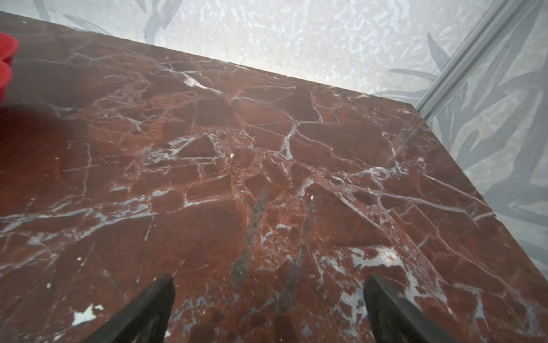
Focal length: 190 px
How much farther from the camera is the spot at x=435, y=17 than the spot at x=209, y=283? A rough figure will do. roughly 19 cm
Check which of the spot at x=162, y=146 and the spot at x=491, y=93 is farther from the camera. the spot at x=491, y=93
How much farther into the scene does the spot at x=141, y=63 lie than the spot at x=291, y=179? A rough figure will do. roughly 10 cm
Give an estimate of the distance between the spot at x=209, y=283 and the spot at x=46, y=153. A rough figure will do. roughly 20 cm
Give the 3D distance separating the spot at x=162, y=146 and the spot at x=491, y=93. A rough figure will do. roughly 51 cm
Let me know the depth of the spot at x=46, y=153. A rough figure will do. roughly 19 cm
